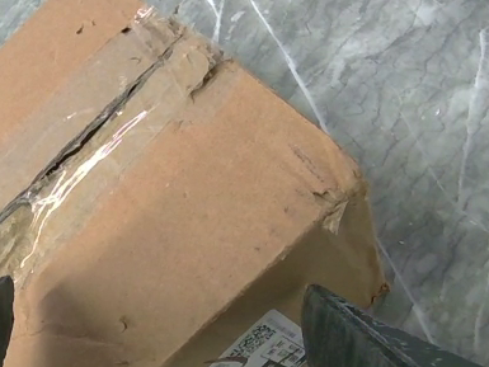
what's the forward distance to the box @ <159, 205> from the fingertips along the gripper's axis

1.9 centimeters

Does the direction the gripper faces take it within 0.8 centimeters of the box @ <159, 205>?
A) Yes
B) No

B

